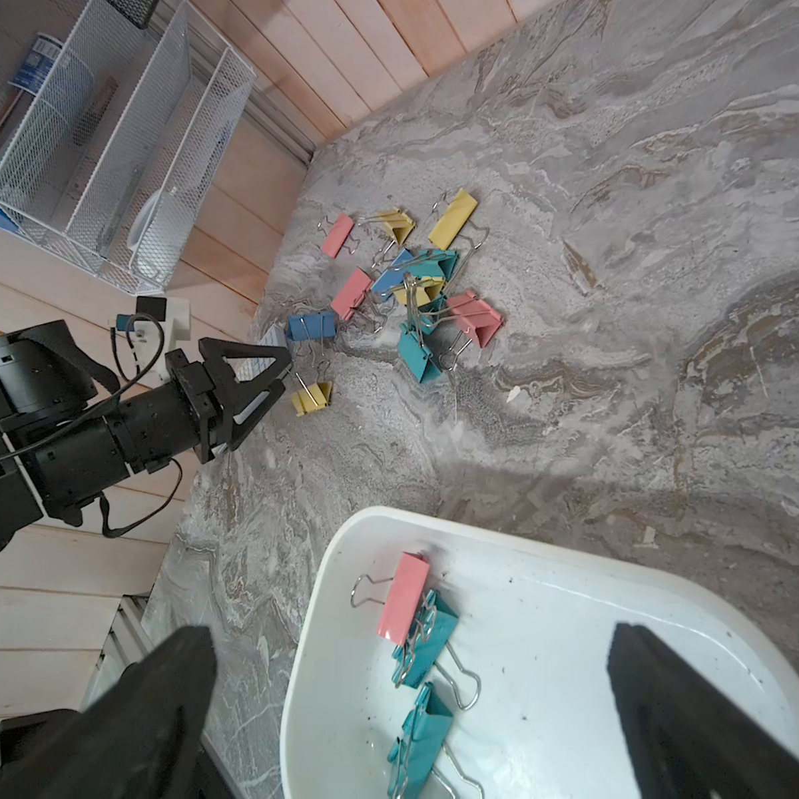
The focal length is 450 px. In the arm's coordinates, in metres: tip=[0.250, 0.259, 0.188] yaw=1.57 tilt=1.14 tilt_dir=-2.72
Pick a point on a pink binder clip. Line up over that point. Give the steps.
Pink binder clip: pixel (411, 570)
Going straight down, the gripper lands at: (670, 660)
Gap right in the image ≈ -0.135 m
Gap up in the image ≈ 0.048 m
Image right, in the arm's axes = (cos(yaw), sin(yaw)) = (cos(1.57), sin(1.57)) = (0.001, 1.000)
Image up, in the arm's axes = (-sin(yaw), cos(yaw)) = (-1.000, 0.001)
Move = gap right × image right + gap up × image up = -0.135 × (0.001, 1.000) + 0.048 × (-1.000, 0.001) = (-0.048, -0.135) m
New position = tip + move = (0.250, 0.259) + (-0.048, -0.135) = (0.202, 0.124) m
Length of the move = √((-0.048)² + (-0.135)²) = 0.143 m
Lined up before the move (within 0.02 m)? 0.143 ≥ 0.02, so no
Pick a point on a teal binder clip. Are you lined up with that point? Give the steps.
Teal binder clip: pixel (415, 656)
Going straight down, the gripper lands at: (670, 660)
Gap right in the image ≈ -0.135 m
Gap up in the image ≈ 0.002 m
Image right, in the arm's axes = (cos(yaw), sin(yaw)) = (cos(1.57), sin(1.57)) = (0.001, 1.000)
Image up, in the arm's axes = (-sin(yaw), cos(yaw)) = (-1.000, 0.001)
Move = gap right × image right + gap up × image up = -0.135 × (0.001, 1.000) + 0.002 × (-1.000, 0.001) = (-0.002, -0.135) m
New position = tip + move = (0.250, 0.259) + (-0.002, -0.135) = (0.248, 0.124) m
Length of the move = √((-0.002)² + (-0.135)²) = 0.135 m
Lined up (within 0.02 m)? 0.135 ≥ 0.02, so no
